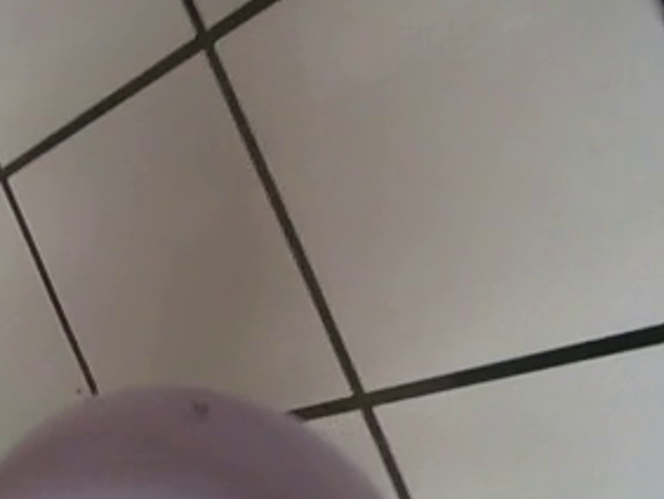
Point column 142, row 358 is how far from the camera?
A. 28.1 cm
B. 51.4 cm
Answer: A. 28.1 cm
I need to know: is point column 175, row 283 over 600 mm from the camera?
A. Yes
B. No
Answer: B. No
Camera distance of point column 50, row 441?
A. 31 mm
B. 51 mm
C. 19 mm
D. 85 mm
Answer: D. 85 mm
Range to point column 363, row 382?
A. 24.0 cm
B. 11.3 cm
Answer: A. 24.0 cm
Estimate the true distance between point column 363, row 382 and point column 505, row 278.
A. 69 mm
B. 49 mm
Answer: B. 49 mm
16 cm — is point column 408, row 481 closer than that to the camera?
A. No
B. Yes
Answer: A. No
